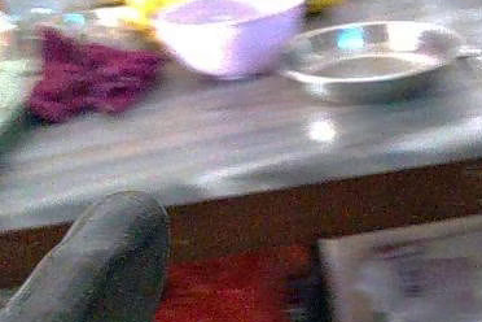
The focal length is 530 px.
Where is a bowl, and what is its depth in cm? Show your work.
Pixel: (229, 35)
Edge pixels: (169, 49), (302, 19)
Size in pixels = √((302 - 169)² + (49 - 19)²) = 136 px
Physical size ≈ 12.5 cm
Depth = focal length × physical size / size in pixels = 530 × 12.5 / 136 = 48.7 cm
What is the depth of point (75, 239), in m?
0.078
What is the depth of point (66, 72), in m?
0.510
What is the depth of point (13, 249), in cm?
36.7
